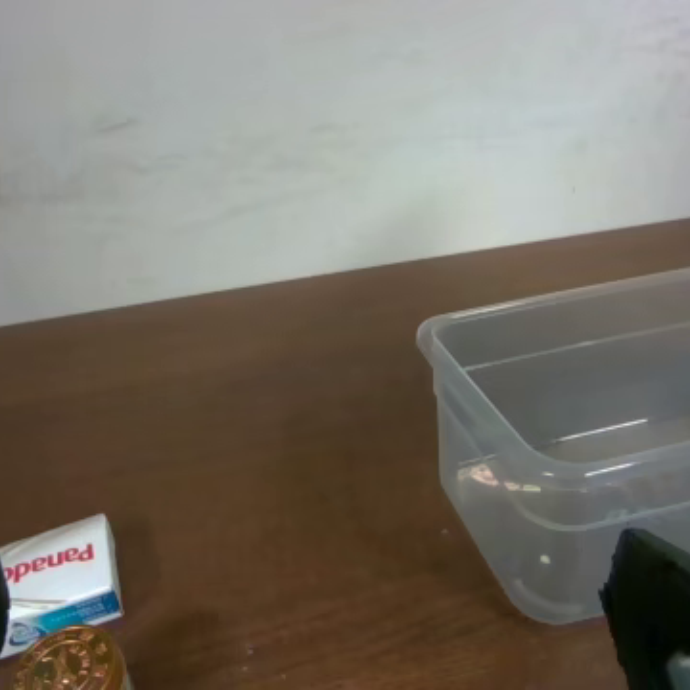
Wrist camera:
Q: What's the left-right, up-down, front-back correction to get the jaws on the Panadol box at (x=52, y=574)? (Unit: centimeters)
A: 12.0 cm to the left, 15.0 cm down, 14.1 cm forward
